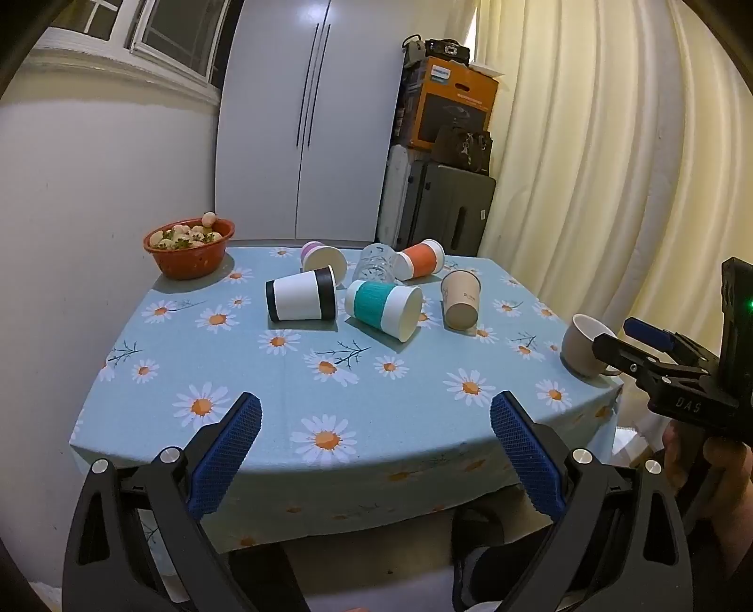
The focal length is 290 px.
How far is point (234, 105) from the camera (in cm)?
115.0
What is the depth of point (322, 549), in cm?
45.2
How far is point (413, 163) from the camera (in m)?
1.37
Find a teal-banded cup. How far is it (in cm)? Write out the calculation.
Location: (385, 307)
Edge pixels: (380, 329), (386, 283)
Span in the image = sqrt((386 - 380)^2 + (329 - 283)^2) = 46 px
Actual span ≈ 6.1 cm
Distance = focal length * actual span / span in the image = 290 * 6.1 / 46 = 38.5 cm
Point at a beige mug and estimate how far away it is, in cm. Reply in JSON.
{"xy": [576, 353], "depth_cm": 37.0}
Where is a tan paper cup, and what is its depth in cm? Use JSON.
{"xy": [461, 285], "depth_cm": 44.4}
